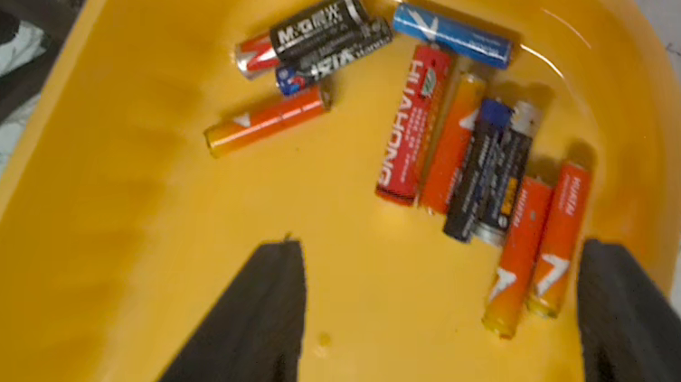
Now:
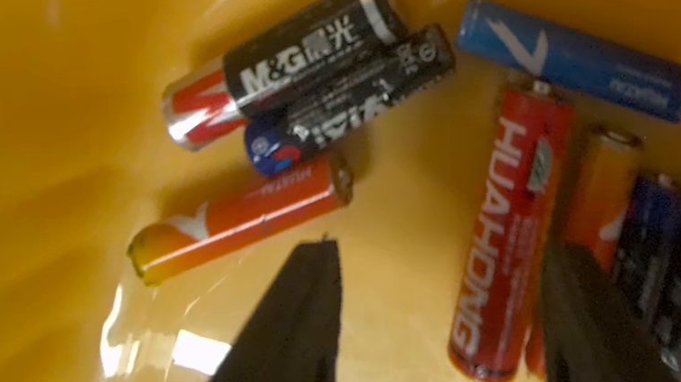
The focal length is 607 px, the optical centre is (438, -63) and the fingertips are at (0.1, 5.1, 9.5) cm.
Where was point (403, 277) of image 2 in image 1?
[355, 148]
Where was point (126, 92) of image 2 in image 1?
[214, 46]
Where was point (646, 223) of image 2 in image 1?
[486, 120]
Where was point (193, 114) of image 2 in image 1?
[250, 53]
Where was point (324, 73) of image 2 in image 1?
[321, 35]
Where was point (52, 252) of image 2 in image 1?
[163, 128]
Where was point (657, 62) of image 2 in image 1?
[494, 35]
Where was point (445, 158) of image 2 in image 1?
[383, 87]
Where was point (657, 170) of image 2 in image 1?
[494, 94]
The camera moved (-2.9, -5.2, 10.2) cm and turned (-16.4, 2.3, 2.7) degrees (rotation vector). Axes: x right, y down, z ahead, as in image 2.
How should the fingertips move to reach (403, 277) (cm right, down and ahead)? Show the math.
Match in image 1: (355, 148)
Lens distortion: small
Without the rotation = (355, 148) rotated by (16.4, -2.3, -2.7) degrees = (341, -29)
Parallax in y = -29 - 277 = -306 px
Pixels from centre = -29 - (-63) = 34 px
Depth = (focal length * move down - pixels from centre * move ahead) / parallax = (607 * (-5.2) - 34 * 10.2) / (-306) = (-3156.4 - 346.8) / (-306) = -3503.2 / (-306) = 11.4 cm
Right of the camera: about -0.7 cm
Down from the camera: about 5.9 cm
From the fingertips = (right, down, depth) - fingertips = (-0.7, 5.9, 11.4) - (0.1, 5.1, 9.5) = (-0.8, 0.8, 1.9) cm
Between the fingers? maybe
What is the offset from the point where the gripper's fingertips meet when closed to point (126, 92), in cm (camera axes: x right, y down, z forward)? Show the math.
Match in image 1: (214, 46)
Lens distortion: small
Without the rotation = (214, 46) rotated by (16.4, -2.3, -2.7) degrees = (190, -118)
Parallax in y = -118 - 92 = -210 px
Pixels from centre = -118 - (-63) = -55 px
Depth = (focal length * move down - pixels from centre * move ahead) / parallax = (607 * (-5.2) - (-55) * 10.2) / (-210) = (-3156.4 - (-561)) / (-210) = -2595.4 / (-210) = 12.4 cm
Right of the camera: about -6.4 cm
Down from the camera: about 3.0 cm
From the fingertips = (right, down, depth) - fingertips = (-6.4, 3.0, 12.4) - (0.1, 5.1, 9.5) = (-6.5, -2.1, 2.9) cm
Between the fingers? no
